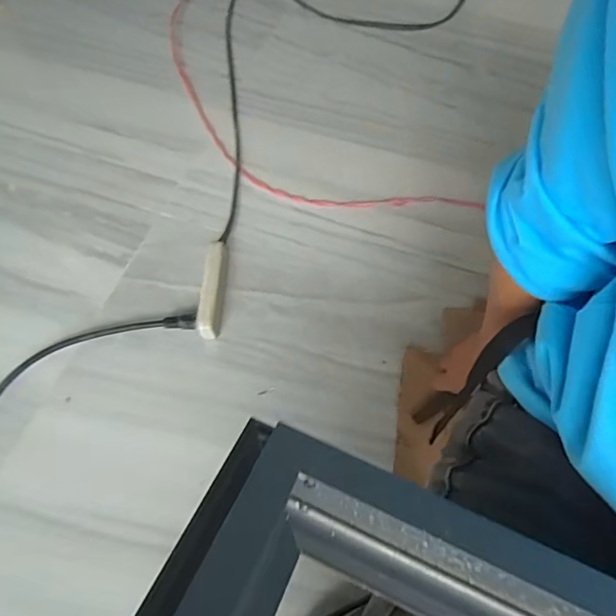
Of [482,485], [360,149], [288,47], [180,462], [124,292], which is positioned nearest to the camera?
[482,485]

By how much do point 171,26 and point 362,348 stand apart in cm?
78.0

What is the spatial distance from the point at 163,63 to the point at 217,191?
355mm

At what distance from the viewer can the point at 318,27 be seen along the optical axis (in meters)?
1.041

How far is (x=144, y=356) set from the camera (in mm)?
706

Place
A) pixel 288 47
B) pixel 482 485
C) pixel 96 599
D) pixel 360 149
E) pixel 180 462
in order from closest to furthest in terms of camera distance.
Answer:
pixel 482 485 < pixel 96 599 < pixel 180 462 < pixel 360 149 < pixel 288 47

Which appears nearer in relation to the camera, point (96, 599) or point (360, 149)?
point (96, 599)

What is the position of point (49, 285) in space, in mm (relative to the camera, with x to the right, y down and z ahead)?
(-391, -34, 763)

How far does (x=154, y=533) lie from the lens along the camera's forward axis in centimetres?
60.2

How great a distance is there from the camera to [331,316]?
74.1 centimetres

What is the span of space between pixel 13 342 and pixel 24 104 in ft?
1.652

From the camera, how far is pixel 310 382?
688 mm

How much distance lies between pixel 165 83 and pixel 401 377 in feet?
2.384

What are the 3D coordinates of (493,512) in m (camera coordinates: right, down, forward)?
(0.103, 0.113, 0.279)

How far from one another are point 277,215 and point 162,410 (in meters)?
0.355

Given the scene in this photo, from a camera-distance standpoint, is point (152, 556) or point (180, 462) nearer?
point (152, 556)

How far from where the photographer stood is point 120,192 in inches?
33.58

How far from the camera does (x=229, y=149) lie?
2.924ft

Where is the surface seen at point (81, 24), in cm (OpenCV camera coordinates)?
(-48.0, -59.9, 106.8)

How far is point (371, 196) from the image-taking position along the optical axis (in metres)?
0.842

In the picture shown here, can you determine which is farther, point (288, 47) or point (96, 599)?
point (288, 47)

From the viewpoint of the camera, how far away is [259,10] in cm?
106.8

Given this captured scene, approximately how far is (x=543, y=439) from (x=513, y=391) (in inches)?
1.92
